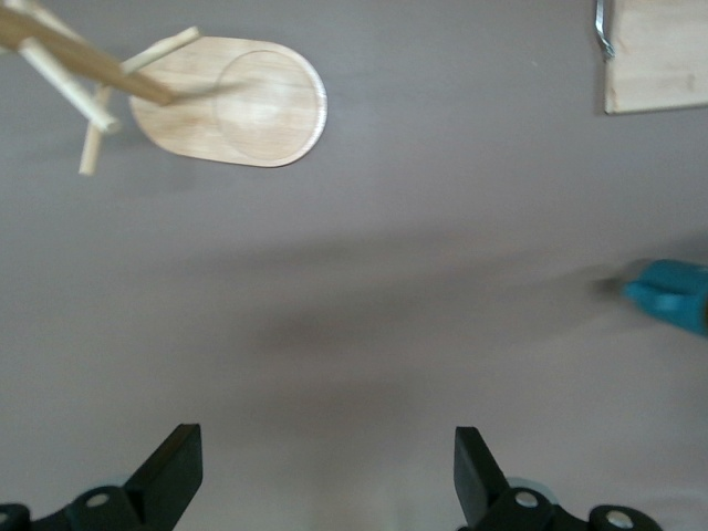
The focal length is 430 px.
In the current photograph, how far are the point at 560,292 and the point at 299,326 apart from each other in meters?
0.35

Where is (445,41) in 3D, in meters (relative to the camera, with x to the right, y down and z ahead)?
(0.101, -0.264, 0.492)

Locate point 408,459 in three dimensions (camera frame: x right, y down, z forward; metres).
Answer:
(0.075, 0.278, 0.628)

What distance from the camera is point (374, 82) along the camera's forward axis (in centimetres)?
49.8

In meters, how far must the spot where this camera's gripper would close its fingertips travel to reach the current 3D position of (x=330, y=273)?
0.39

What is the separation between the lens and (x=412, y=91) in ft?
1.65

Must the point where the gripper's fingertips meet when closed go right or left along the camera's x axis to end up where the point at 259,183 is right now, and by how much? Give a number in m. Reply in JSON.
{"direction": "left", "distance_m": 0.108}

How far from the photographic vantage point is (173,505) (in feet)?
0.42

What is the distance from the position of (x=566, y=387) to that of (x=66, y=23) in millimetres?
774

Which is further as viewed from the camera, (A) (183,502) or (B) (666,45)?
(B) (666,45)

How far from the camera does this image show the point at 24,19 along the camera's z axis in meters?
0.24

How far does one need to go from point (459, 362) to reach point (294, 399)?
0.23 metres

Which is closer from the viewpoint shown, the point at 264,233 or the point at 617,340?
the point at 264,233

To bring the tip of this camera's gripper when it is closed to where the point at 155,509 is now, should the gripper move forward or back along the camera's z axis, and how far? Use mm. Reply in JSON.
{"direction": "back", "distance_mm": 47}

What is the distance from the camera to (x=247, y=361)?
1.874ft

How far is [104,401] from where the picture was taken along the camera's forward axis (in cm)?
57.1

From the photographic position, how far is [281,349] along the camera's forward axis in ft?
1.87

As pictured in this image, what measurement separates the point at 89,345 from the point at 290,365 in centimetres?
26.0

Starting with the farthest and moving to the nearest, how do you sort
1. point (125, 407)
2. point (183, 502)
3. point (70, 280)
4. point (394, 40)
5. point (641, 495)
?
1. point (641, 495)
2. point (125, 407)
3. point (70, 280)
4. point (394, 40)
5. point (183, 502)

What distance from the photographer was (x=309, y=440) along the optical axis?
60.9cm

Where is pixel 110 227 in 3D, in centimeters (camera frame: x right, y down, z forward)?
(-30.0, -5.2, 51.6)

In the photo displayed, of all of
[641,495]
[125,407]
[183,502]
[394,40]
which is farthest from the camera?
[641,495]

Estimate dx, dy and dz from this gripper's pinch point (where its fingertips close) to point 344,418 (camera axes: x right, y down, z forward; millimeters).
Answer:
(-8, 147, 439)

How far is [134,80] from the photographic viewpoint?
0.39 m

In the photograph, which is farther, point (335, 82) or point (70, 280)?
point (70, 280)

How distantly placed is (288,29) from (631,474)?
799 mm

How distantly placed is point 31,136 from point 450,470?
70.1cm
